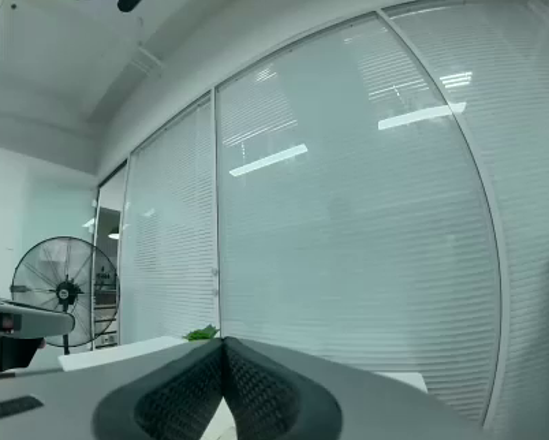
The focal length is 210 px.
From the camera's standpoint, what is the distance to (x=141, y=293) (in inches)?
45.90

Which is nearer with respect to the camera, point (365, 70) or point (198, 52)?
point (365, 70)

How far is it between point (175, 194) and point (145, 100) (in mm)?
1220

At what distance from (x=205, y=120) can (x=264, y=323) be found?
1157 millimetres

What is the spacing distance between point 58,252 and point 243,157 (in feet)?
4.429

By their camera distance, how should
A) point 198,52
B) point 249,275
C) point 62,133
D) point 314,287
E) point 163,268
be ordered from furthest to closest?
1. point 62,133
2. point 198,52
3. point 163,268
4. point 249,275
5. point 314,287

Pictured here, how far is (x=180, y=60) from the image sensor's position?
141.2cm

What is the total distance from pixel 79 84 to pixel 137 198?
165.0cm

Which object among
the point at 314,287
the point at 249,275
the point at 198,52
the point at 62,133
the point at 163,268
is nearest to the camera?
the point at 314,287

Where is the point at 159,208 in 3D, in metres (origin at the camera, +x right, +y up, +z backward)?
(-0.747, 0.085, -1.208)

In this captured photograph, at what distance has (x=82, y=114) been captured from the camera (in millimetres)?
1710

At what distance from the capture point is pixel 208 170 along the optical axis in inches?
41.71

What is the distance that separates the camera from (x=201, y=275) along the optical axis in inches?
37.62

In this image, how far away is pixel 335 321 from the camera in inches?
26.20

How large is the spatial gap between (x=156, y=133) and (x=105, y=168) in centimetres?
96.4

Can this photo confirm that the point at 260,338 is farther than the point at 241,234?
No

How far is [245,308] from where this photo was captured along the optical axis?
2.693 feet

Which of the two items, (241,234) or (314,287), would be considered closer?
(314,287)

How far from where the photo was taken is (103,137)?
197.4cm

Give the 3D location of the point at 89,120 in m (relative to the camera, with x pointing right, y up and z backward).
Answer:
(-2.263, 1.334, -1.838)

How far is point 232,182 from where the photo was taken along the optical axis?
0.969 m

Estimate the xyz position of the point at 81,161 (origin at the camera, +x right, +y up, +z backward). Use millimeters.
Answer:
(-2221, 743, -1738)

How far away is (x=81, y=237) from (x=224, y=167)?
202.6cm
